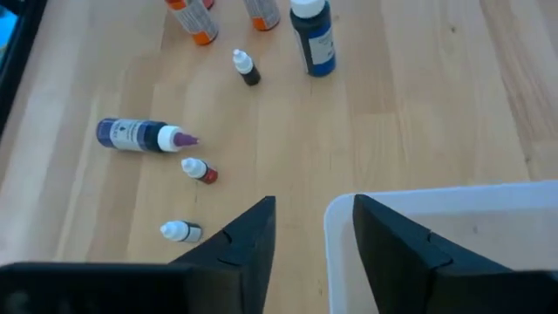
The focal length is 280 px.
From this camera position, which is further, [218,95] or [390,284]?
[218,95]

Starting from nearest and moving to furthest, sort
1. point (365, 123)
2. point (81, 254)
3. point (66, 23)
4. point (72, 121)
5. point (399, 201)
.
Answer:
point (399, 201)
point (365, 123)
point (81, 254)
point (72, 121)
point (66, 23)

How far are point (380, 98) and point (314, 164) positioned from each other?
3.72 inches

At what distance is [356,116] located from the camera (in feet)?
0.925

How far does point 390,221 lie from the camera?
8.1cm

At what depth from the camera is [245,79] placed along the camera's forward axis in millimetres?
313

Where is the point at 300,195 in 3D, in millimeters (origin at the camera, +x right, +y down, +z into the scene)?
(18, 34, 270)

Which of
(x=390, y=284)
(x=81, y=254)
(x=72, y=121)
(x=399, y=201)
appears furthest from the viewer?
(x=72, y=121)

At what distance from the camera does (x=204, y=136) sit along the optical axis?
0.317 metres

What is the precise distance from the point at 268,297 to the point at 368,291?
0.279ft

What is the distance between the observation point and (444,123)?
25.9cm

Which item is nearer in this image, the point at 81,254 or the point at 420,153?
the point at 420,153

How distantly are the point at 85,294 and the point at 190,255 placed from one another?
0.027m

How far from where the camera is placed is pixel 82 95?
1.262ft

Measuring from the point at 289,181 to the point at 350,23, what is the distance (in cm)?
19.4

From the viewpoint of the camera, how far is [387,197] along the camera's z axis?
0.813 feet

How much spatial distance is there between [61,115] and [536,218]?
537mm

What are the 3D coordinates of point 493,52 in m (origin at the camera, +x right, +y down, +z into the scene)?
(0.205, -0.104, 0.269)

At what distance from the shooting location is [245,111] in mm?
315

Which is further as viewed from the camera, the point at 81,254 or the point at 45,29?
the point at 45,29

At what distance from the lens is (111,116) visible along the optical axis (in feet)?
1.180

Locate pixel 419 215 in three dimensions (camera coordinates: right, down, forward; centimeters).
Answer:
(11.8, 4.7, 23.9)

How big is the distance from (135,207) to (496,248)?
34.1 centimetres
